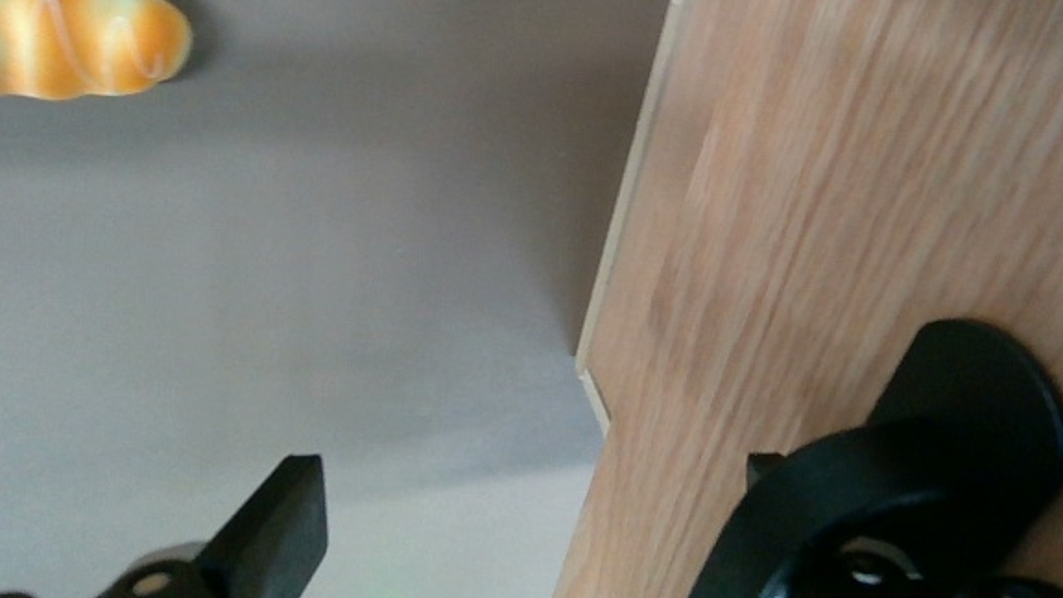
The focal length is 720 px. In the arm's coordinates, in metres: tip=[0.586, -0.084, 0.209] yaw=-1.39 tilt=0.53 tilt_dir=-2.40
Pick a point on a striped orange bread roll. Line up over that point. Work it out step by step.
Striped orange bread roll: at (74, 32)
Where the gripper would land: (414, 67)
Error right in the picture ≈ -0.116 m
Error up in the picture ≈ 0.044 m
Picture right, in the arm's axes = (cos(yaw), sin(yaw)) = (cos(-1.39), sin(-1.39)) = (0.180, -0.984)
Picture up, in the arm's axes = (-sin(yaw), cos(yaw)) = (0.984, 0.180)
Move = error right * picture right + error up * picture up = -0.116 * (0.180, -0.984) + 0.044 * (0.984, 0.180) = (0.022, 0.122) m
New position = tip + move = (0.586, -0.084) + (0.022, 0.122) = (0.608, 0.038) m
Length of the move = sqrt(0.022^2 + 0.122^2) = 0.124 m
Lined up before the move (within 0.02 m)? 0.124 >= 0.02, so no
